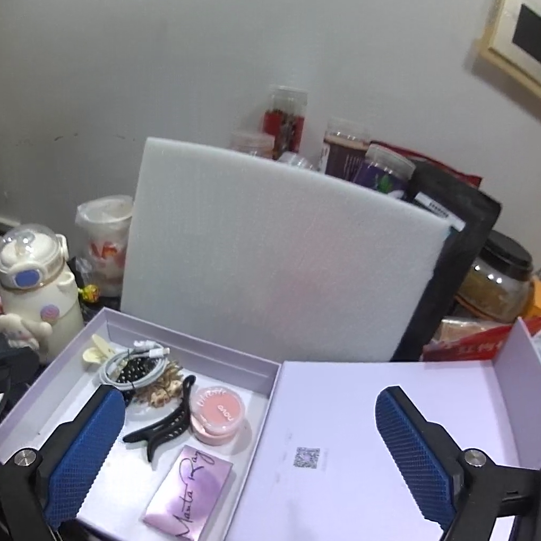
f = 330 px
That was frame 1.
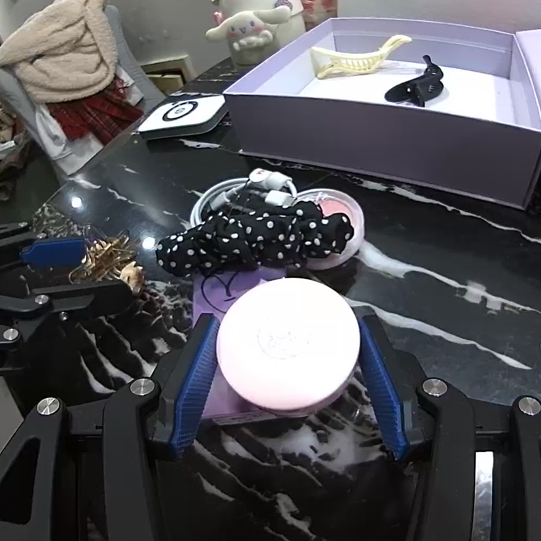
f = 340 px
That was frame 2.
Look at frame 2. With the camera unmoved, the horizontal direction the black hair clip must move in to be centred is left.
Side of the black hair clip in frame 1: left.
